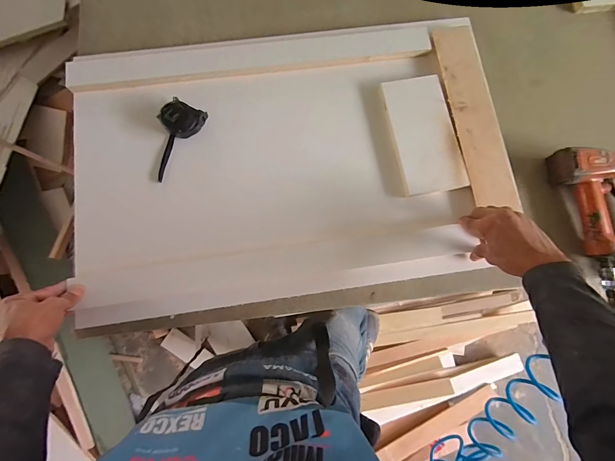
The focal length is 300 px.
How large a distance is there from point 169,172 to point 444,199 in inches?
18.95

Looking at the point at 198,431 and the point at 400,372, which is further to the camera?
the point at 400,372

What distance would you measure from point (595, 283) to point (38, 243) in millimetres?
1607

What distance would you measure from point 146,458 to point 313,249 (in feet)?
1.14

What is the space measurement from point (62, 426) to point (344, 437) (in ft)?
4.72

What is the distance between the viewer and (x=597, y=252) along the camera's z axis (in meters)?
0.52

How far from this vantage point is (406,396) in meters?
1.17

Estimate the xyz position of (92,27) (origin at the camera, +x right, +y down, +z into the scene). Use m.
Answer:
(-0.411, -0.388, 0.579)

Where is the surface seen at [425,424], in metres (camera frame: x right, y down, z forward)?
(0.445, 0.733, 1.145)

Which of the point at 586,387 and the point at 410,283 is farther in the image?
the point at 410,283

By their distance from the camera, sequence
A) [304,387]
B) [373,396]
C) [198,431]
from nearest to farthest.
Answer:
[198,431] < [304,387] < [373,396]

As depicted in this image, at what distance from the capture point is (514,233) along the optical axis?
1.356 feet

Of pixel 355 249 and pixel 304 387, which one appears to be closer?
pixel 304 387

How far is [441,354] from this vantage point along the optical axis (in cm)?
118.2

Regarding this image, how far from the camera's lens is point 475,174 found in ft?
1.74

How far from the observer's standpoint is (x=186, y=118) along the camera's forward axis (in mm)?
508

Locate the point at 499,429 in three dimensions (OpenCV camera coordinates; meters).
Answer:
(0.396, 0.410, 0.623)

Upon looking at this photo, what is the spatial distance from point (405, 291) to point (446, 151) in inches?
10.12

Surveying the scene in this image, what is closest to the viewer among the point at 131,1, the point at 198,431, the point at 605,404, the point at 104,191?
the point at 605,404

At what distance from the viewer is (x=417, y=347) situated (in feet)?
3.80

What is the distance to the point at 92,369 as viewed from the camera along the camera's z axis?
68.46 inches

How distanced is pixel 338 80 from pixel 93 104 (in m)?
0.43

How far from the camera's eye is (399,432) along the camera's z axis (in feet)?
3.74
